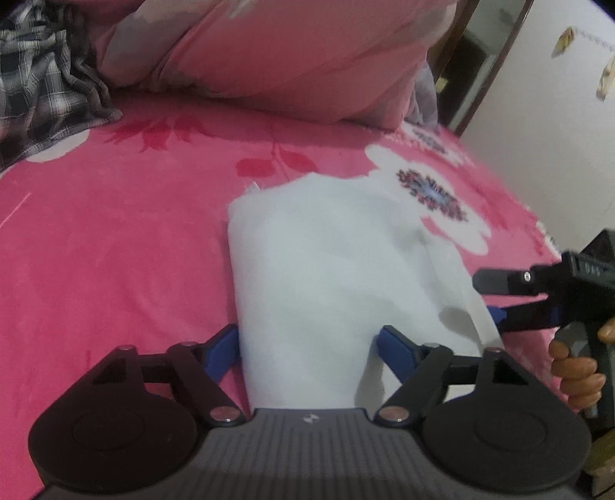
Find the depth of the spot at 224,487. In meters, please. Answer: About 0.038 m.
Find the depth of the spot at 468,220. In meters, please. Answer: About 0.396 m.
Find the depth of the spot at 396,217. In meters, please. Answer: About 0.217 m.
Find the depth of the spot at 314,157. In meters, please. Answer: About 0.340 m.
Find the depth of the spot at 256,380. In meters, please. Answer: About 0.124 m.
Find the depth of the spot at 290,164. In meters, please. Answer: About 0.306 m.
